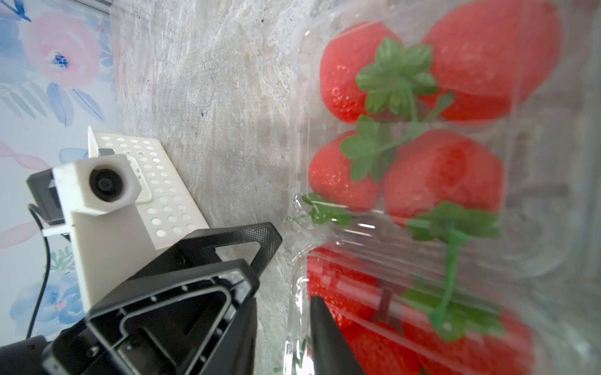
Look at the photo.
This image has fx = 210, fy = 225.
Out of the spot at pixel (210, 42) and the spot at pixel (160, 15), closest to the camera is the spot at pixel (210, 42).
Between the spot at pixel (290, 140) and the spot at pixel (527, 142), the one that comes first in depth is the spot at pixel (527, 142).
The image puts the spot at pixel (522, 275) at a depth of nine centimetres.
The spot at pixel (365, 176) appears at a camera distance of nine centimetres.
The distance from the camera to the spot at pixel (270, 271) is nineteen centimetres.
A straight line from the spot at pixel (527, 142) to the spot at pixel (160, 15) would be forty centimetres long.
